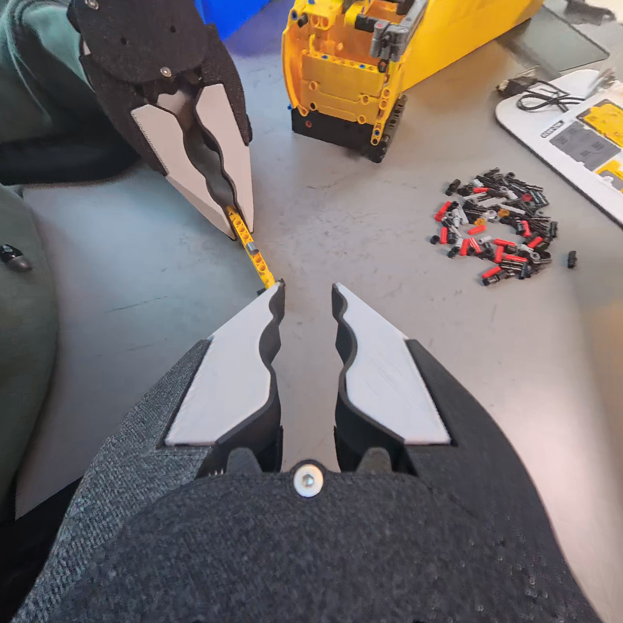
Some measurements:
Please compute the straight-line distance between the point at <144, 410> and the point at <604, 430>. Measure in inches. Return JSON. Answer: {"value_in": 10.5}
Compare the point at <8, 555> with the point at <312, 91>: which one is closer to the camera? Return JSON. Answer: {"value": "point at <8, 555>"}
At what distance from the camera does the point at <502, 506> appear? Measure in inches. Return JSON. Answer: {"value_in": 2.0}
How far does the point at <8, 555> sit from the point at <312, 91>? Measure in inches. Return JSON. Answer: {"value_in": 14.7}
What's the camera's distance to the point at <297, 235>? Measure in inches. Return JSON. Answer: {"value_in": 9.3}
